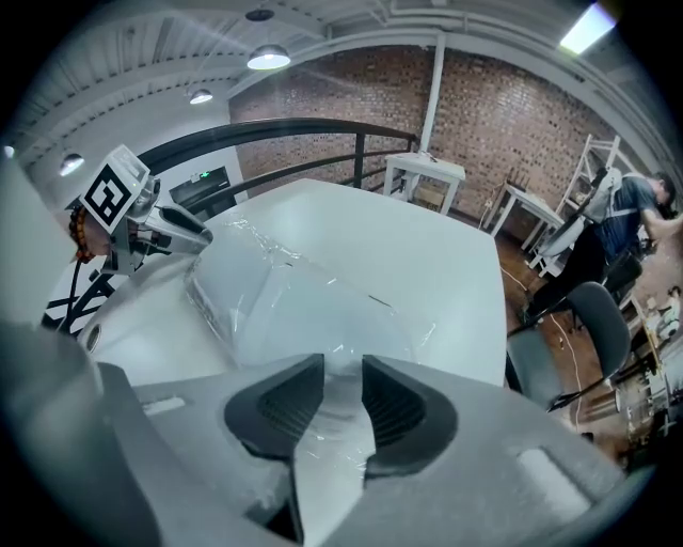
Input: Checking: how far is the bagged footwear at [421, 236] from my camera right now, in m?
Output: Bagged footwear not found.
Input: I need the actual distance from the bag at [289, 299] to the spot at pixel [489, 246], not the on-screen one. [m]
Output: ~0.390 metres.
